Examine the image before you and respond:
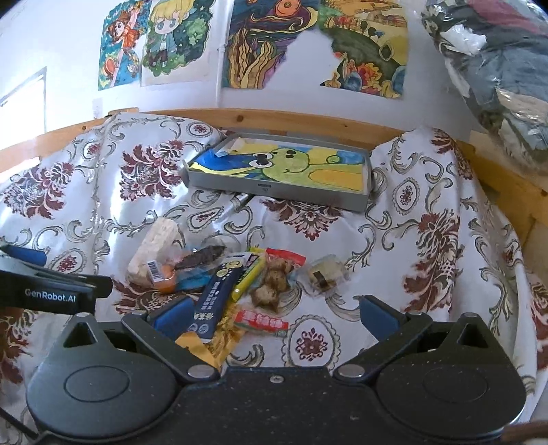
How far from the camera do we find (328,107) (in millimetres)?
641

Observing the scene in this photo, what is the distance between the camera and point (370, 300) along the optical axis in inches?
4.46

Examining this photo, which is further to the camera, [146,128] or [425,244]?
[146,128]

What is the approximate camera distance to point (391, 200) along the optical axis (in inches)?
16.41

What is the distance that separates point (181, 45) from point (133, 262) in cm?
70.0

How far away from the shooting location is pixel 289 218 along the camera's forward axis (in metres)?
0.421

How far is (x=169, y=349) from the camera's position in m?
0.063

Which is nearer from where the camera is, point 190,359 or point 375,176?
point 190,359

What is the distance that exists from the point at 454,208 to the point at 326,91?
50.3cm

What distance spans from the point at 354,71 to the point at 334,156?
0.890 ft

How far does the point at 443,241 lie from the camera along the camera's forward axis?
268 millimetres

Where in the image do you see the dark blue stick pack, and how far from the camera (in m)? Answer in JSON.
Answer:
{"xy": [214, 301], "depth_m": 0.277}

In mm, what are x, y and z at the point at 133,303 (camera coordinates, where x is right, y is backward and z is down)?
(-179, -277, 84)

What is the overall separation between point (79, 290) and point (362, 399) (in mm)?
154

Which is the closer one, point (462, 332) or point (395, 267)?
point (462, 332)

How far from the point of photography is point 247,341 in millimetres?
254

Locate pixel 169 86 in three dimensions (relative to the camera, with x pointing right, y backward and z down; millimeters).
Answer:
(-345, -669, -481)

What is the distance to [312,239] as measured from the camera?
1.283 ft
